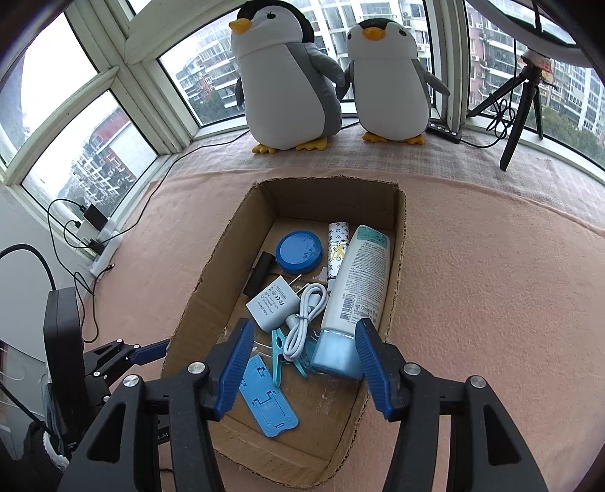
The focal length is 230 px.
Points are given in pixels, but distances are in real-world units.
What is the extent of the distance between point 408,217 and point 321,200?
0.339 feet

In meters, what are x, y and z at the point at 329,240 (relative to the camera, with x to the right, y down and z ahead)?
(0.027, -0.024, 0.243)

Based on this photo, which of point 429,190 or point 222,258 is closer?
point 222,258

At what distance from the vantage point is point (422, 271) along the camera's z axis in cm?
21.3

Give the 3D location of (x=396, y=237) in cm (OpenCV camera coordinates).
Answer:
(8.6, -2.3, 20.3)

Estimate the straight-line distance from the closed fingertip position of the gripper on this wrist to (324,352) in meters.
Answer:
0.043

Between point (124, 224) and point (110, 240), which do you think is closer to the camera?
point (110, 240)

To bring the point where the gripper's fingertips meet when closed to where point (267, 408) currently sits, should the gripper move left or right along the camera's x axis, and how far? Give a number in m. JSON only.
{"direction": "left", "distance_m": 0.033}

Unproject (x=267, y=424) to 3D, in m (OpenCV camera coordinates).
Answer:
(-0.032, 0.143, 0.170)

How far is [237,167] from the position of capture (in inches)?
16.14

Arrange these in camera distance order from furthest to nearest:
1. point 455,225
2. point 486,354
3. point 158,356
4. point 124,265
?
point 124,265, point 455,225, point 158,356, point 486,354

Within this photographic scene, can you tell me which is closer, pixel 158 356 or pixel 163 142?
pixel 158 356

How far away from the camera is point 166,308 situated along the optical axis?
0.286 m

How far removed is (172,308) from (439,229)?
1.156 ft

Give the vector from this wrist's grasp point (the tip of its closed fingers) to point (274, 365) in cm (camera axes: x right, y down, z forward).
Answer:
(-2.6, 5.2, 5.9)

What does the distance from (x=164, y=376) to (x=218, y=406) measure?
0.518ft

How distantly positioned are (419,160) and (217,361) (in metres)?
0.350

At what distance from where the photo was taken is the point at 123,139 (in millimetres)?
448

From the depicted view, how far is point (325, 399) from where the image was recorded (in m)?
0.174

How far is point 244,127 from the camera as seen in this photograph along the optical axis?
1.630ft

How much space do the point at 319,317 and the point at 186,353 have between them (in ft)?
0.440

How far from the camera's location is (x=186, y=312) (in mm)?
195

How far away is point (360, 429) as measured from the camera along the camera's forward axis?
0.158 m

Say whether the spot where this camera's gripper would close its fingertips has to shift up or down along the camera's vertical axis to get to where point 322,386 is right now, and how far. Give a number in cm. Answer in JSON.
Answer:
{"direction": "down", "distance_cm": 7.0}

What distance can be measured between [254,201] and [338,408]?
22.6 cm

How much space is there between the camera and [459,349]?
166mm

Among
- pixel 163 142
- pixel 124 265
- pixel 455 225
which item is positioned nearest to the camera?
pixel 455 225
